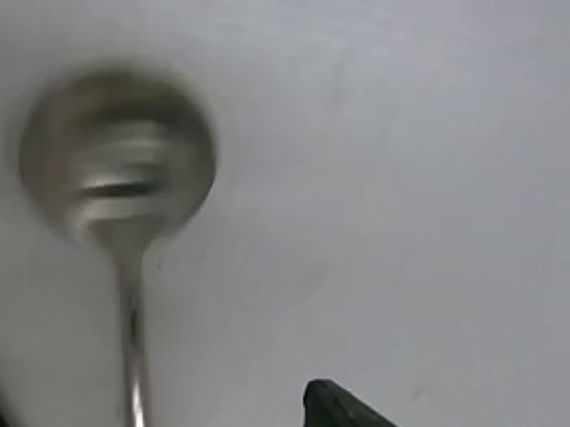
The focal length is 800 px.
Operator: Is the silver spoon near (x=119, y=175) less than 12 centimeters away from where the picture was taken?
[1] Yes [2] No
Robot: 2
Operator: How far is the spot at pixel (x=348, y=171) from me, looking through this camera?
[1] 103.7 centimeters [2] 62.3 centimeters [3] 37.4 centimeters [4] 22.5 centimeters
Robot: 4
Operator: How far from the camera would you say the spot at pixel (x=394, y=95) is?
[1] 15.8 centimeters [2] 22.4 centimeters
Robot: 2
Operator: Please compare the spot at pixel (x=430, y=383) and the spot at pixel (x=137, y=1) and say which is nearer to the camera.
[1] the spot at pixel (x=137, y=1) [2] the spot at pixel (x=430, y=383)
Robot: 1
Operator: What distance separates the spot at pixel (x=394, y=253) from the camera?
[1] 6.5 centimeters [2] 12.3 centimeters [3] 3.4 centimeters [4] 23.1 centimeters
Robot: 4
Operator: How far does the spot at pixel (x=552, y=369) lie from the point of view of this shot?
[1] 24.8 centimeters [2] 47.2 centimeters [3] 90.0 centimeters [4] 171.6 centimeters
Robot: 1
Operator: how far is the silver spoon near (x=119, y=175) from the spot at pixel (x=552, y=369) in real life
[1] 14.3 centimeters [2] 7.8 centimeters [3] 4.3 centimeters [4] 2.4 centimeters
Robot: 1
